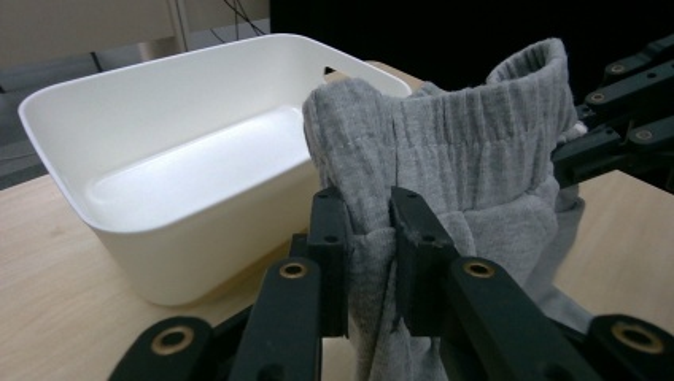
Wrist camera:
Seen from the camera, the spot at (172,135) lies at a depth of 38 centimeters.
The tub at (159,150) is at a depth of 37 centimeters.
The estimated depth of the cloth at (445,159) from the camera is 13 centimeters.
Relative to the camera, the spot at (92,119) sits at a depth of 32 centimeters.
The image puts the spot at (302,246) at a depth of 9 centimeters.
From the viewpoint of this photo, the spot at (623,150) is 15 centimeters away.
